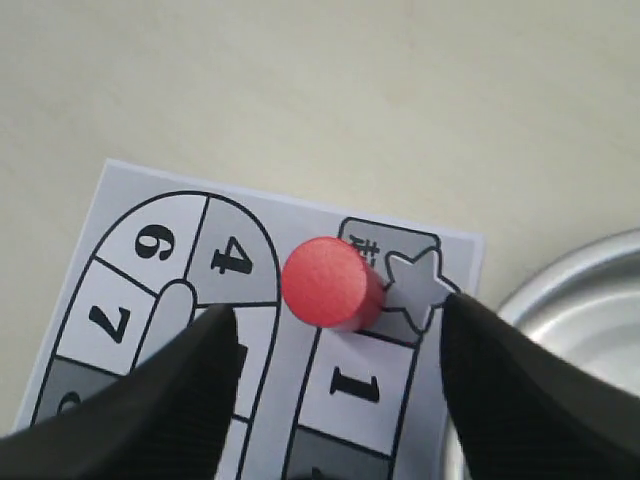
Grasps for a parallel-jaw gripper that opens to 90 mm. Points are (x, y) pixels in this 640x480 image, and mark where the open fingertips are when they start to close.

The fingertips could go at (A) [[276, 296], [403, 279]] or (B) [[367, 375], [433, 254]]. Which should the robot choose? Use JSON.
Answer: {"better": "A", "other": "slips"}

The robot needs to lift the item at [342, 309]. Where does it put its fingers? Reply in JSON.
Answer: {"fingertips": [[303, 347], [371, 233]]}

